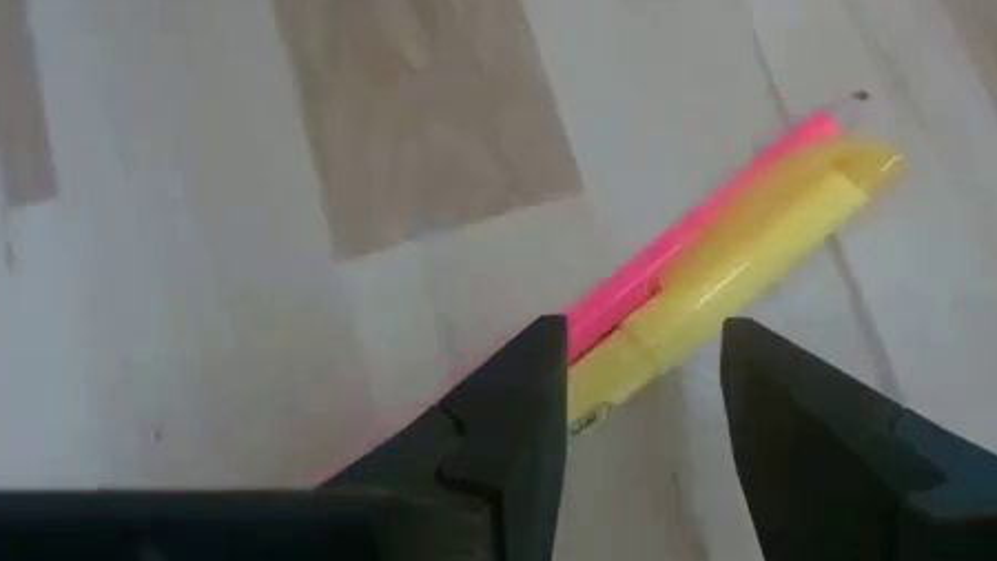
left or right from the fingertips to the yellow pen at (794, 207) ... right
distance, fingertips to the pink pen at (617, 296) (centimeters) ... 2.1
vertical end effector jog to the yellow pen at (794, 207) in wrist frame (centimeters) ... 1.1 up
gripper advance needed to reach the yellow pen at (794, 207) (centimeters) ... 3.0
